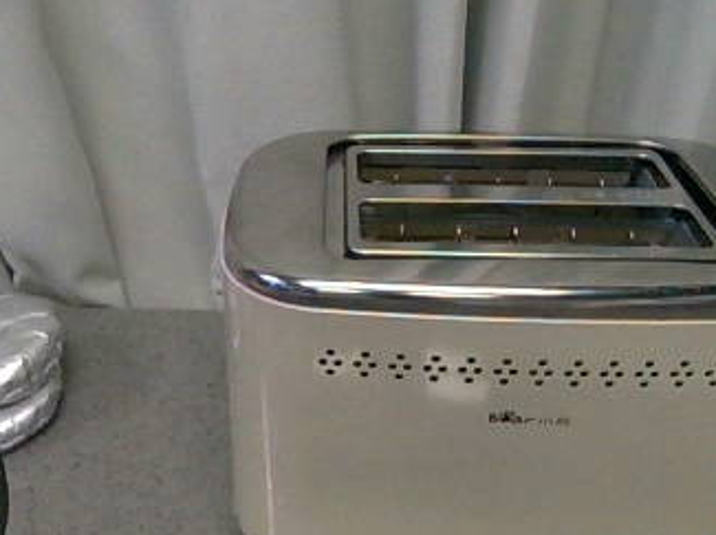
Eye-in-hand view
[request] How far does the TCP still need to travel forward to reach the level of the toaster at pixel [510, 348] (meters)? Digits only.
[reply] 0.195
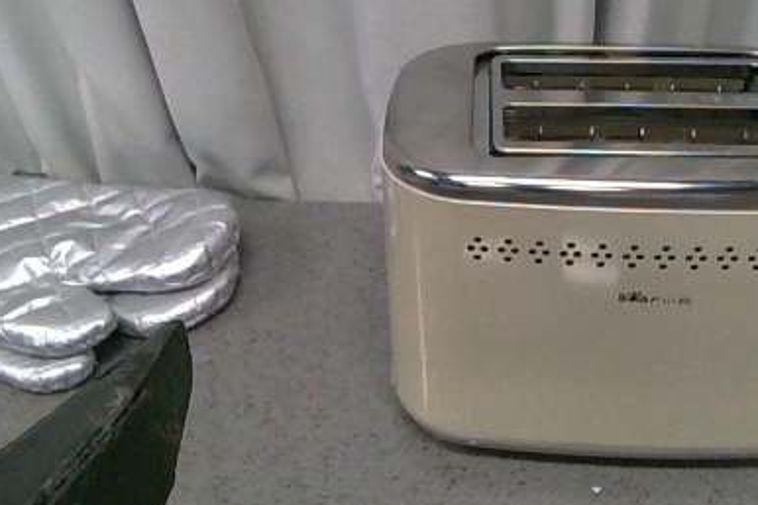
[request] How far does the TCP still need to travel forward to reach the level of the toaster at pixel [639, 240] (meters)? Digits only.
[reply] 0.195
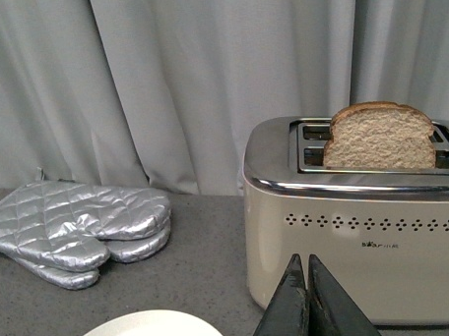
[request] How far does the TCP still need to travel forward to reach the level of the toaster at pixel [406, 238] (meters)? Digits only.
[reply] 0.193
